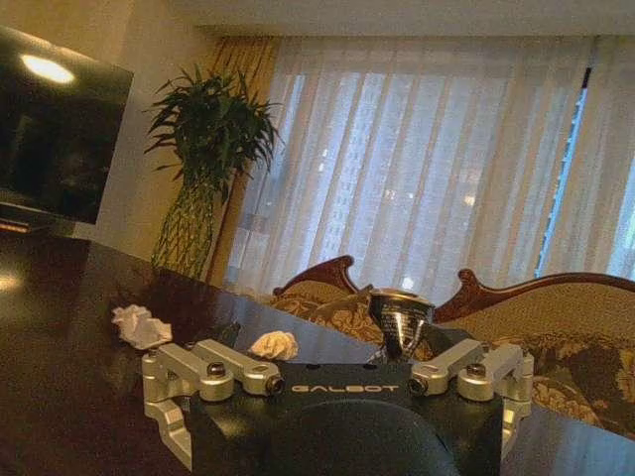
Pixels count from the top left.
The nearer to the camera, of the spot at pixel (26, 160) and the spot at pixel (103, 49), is the spot at pixel (26, 160).
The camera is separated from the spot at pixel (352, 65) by 2.71 metres.
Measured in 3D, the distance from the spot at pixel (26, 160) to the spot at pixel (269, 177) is 1.49 metres.
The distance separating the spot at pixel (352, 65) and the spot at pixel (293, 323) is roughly 2.56 metres.
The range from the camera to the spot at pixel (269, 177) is 2.91 metres.
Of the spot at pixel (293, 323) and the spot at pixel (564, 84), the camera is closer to the spot at pixel (293, 323).
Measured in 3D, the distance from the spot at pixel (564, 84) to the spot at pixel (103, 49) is 2.81 metres.
